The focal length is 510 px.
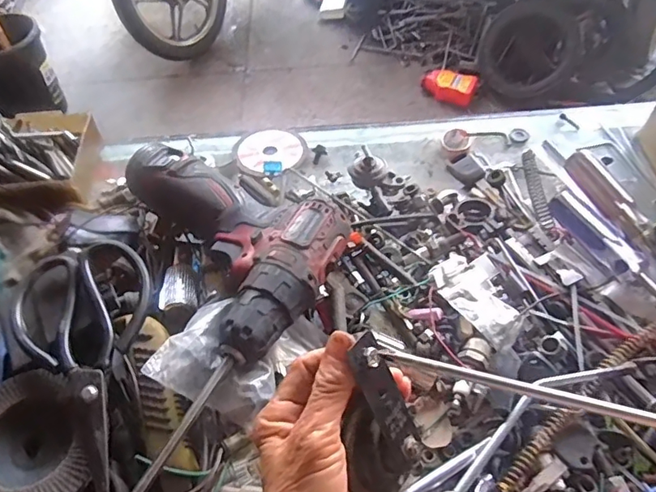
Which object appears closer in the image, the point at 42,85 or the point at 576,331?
the point at 576,331

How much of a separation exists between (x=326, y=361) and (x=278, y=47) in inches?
93.31

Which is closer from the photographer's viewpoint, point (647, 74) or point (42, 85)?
point (42, 85)

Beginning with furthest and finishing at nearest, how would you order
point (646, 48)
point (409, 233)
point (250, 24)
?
point (250, 24)
point (646, 48)
point (409, 233)

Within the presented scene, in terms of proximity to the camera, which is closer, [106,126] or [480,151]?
[480,151]

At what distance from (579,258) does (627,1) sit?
2.153 meters

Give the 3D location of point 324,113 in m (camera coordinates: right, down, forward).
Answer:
(-0.017, -0.530, 2.094)

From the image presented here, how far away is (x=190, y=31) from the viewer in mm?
2325

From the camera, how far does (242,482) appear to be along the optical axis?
318 mm

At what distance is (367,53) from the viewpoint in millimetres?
2358

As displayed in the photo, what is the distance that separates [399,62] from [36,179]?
2.082 meters

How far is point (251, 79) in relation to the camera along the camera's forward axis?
227.8cm

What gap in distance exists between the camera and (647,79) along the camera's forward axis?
86.91 inches

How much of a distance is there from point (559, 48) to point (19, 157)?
7.770ft

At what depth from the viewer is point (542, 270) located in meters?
0.426

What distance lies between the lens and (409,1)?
8.118ft

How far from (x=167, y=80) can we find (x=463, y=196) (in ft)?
6.889

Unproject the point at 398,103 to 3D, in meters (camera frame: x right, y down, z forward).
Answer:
(0.284, -0.580, 2.148)

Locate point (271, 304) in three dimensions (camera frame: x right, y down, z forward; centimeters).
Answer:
(-3.9, 4.0, 34.7)

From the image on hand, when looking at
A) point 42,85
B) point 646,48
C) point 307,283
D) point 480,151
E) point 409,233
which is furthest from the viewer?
point 646,48

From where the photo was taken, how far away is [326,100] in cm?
216.7

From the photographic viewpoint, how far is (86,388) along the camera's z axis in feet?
1.052

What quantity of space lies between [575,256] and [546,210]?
58 millimetres
